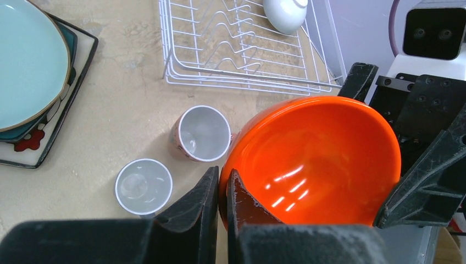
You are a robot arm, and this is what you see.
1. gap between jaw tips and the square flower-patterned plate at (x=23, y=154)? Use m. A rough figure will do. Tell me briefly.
Roughly 0.29 meters.
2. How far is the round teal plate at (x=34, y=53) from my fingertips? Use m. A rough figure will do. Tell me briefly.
Looks like 0.32 meters.
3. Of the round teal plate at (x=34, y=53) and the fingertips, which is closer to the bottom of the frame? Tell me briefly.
The fingertips are nearer the bottom of the frame than the round teal plate at (x=34, y=53).
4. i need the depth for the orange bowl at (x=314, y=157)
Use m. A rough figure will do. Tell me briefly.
Roughly 0.17 meters from the viewpoint.
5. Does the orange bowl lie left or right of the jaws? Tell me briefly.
The orange bowl? right.
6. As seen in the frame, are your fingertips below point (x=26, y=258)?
No.
